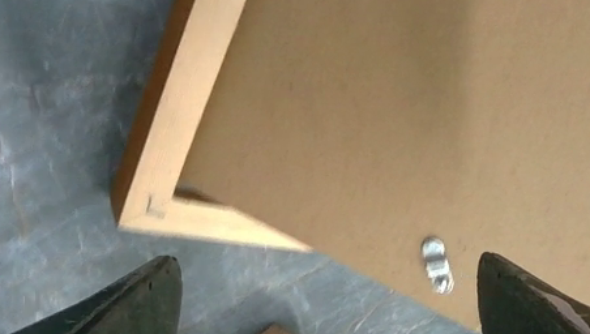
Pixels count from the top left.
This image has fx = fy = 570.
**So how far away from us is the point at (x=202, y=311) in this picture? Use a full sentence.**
Seen from the camera, the point at (x=202, y=311) lies at a depth of 260 millimeters.

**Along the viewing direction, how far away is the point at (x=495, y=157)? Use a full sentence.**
The point at (x=495, y=157) sits 177 millimeters from the camera.

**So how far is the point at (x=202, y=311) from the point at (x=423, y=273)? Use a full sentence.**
The 3D distance between the point at (x=202, y=311) and the point at (x=423, y=273) comes to 113 millimeters.

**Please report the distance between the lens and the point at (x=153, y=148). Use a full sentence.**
Measured from the camera, the point at (x=153, y=148) is 183 millimeters away.

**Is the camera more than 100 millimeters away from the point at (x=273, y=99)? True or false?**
true

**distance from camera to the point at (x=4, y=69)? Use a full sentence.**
Seen from the camera, the point at (x=4, y=69) lies at a depth of 177 millimeters.

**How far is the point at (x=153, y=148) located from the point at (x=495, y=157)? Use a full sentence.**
Taking depth into account, the point at (x=153, y=148) and the point at (x=495, y=157) are 109 millimeters apart.

